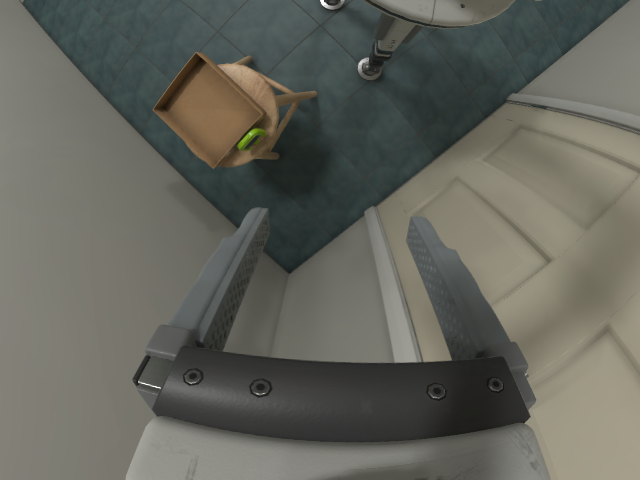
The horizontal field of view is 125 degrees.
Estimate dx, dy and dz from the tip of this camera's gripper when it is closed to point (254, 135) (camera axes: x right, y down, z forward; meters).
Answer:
(-0.170, -0.245, 0.501)

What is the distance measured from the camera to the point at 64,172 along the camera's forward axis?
70.4cm

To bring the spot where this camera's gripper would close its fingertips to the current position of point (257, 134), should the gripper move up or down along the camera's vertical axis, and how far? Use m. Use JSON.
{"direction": "up", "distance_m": 0.249}

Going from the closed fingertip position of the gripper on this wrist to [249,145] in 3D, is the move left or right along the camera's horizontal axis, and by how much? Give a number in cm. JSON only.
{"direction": "left", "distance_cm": 19.0}

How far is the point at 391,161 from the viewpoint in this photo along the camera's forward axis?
3.899 feet

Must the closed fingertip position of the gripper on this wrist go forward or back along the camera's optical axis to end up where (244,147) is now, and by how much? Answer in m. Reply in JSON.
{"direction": "forward", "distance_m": 0.521}

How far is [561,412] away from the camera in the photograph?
26.9cm

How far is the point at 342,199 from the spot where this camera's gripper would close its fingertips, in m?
1.13

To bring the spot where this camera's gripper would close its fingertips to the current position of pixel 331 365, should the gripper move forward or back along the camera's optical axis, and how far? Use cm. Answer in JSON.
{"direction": "back", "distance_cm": 10.8}

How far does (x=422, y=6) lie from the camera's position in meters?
0.30

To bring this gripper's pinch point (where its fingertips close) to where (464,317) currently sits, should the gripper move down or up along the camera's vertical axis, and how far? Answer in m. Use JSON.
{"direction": "down", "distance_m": 0.035}

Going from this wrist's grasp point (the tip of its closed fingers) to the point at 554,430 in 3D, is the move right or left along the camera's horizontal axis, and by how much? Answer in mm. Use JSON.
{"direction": "right", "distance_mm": 324}

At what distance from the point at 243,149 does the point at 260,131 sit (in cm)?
6.2

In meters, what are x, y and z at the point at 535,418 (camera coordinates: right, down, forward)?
(0.323, 0.267, 0.297)

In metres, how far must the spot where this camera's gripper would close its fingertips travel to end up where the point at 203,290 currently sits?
0.09

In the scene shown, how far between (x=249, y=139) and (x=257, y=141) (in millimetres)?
52

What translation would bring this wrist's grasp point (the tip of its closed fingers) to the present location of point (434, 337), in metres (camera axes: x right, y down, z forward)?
(0.234, 0.217, 0.403)

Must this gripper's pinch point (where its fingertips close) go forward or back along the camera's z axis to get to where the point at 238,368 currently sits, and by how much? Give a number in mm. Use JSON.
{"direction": "back", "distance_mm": 110}

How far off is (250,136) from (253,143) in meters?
0.04

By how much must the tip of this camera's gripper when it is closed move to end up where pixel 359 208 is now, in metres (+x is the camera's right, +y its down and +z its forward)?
(0.166, -0.132, 1.131)
